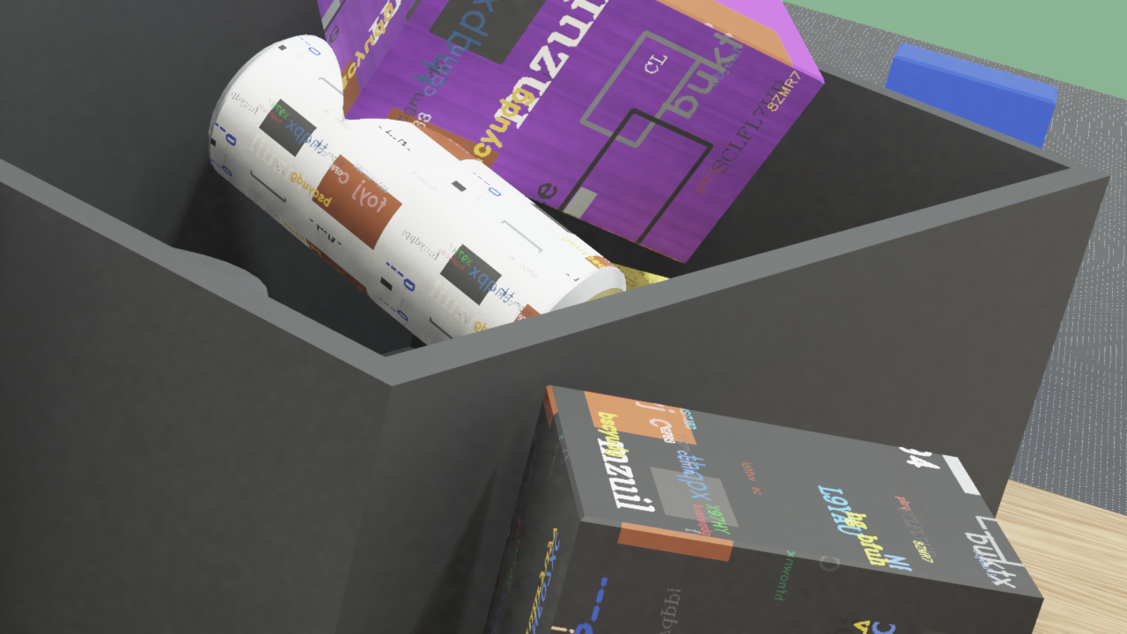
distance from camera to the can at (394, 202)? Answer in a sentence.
The camera is 67.8 cm from the can at (394, 202).
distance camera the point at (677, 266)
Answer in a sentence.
It's 85.5 cm away.
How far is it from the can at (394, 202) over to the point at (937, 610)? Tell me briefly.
About 27.0 cm apart.
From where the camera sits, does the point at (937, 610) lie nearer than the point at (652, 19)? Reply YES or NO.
YES
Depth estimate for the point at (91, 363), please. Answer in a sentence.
I'd estimate 50.5 cm.
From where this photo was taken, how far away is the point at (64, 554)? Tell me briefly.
Around 51.9 cm.
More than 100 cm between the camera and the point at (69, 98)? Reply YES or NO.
NO
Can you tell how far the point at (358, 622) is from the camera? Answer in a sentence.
It's about 48.3 cm away.
